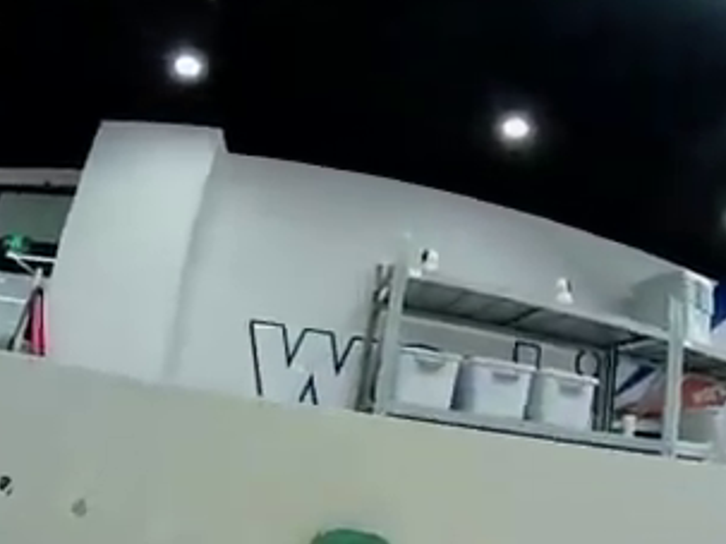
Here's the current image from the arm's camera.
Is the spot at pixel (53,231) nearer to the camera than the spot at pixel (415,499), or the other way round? Pretty sure it's the spot at pixel (415,499).
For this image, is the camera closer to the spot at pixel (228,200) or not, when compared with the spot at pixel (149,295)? no
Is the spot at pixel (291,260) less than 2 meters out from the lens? no
